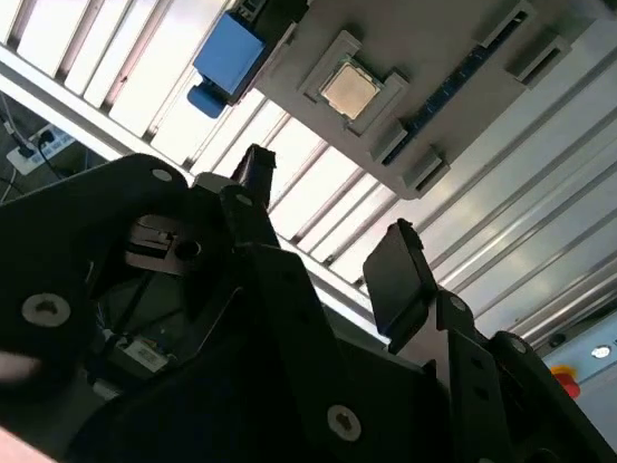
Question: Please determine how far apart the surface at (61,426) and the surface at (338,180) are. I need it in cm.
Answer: Roughly 34.0 cm.

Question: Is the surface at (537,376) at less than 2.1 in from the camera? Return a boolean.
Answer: false

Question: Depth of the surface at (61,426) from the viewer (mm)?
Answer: Roughly 60 mm.

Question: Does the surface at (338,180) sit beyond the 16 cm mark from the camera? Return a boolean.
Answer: true

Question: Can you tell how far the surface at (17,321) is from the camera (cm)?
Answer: 6.0 cm, roughly.

